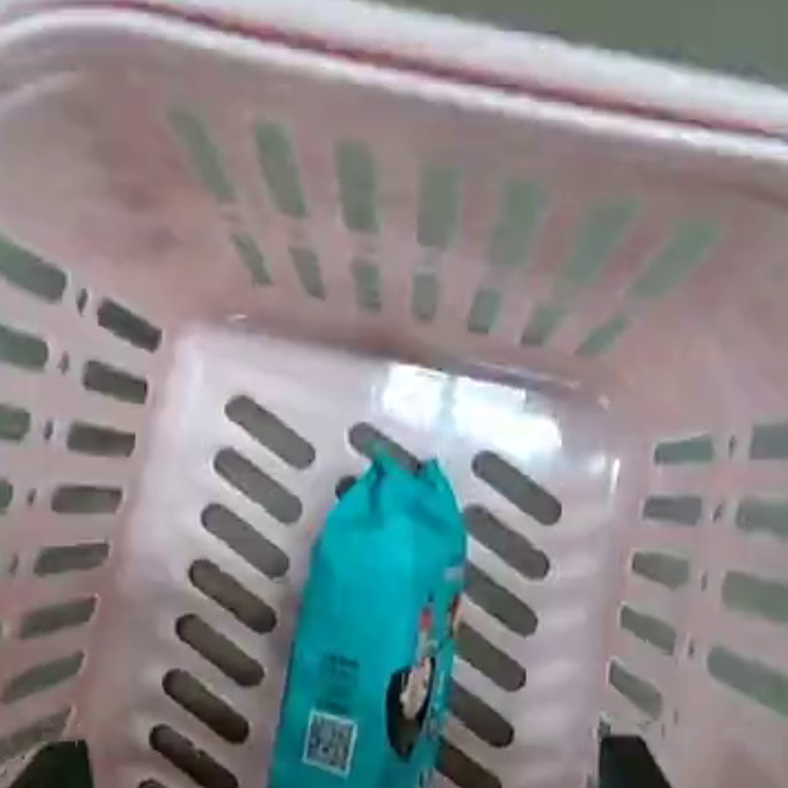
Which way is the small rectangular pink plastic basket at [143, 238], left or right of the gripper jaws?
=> Left, judging by the image.
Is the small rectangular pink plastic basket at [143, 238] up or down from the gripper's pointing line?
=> It's up.
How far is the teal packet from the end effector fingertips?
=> roughly 0.071 meters
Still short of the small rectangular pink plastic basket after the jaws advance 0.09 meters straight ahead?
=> No
